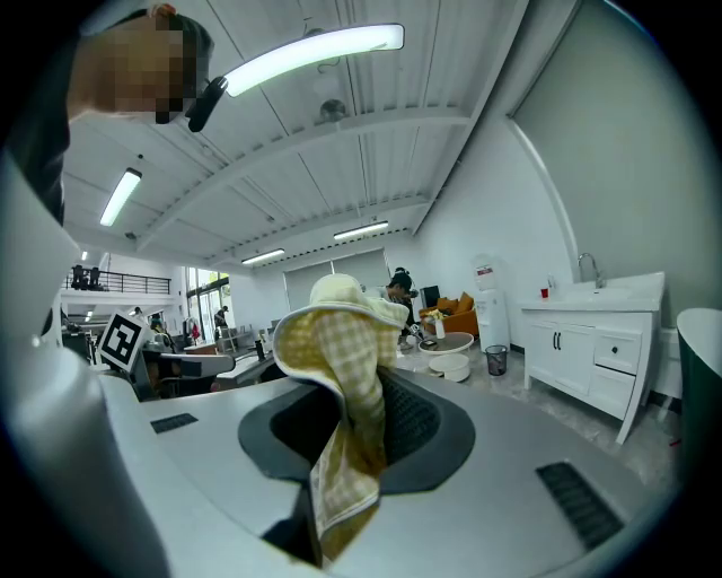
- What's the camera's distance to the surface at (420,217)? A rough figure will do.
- Roughly 3.9 meters from the viewpoint.
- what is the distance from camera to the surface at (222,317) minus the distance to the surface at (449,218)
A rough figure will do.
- The gap is 1.5 meters.
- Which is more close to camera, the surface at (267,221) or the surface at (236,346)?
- The surface at (267,221) is nearer the lens.
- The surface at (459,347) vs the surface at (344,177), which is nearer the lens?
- Pretty sure it's the surface at (459,347).
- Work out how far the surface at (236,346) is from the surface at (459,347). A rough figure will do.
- I get 5.8 meters.
